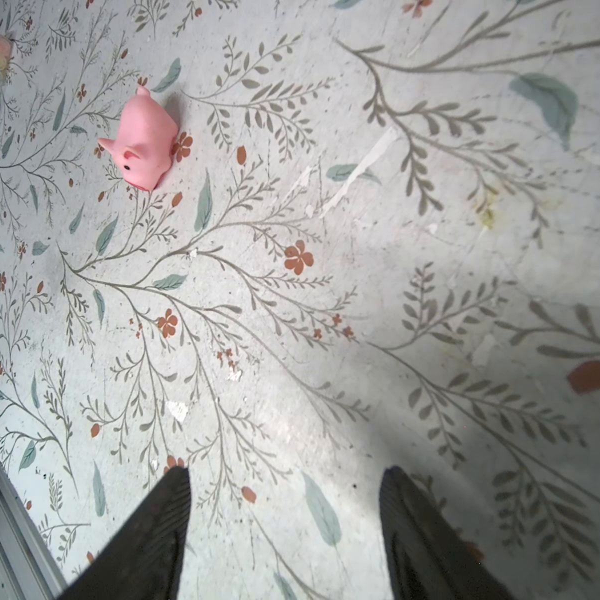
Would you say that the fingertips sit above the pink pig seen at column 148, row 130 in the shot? No.
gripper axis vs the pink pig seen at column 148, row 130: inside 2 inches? no
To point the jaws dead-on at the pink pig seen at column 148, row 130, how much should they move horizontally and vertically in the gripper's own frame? Go 7.2 centimetres to the left and 7.9 centimetres up.
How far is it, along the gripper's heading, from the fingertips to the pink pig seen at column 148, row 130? 13.8 centimetres more.
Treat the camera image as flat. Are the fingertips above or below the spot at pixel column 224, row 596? In the camera image, the fingertips are above the spot at pixel column 224, row 596.
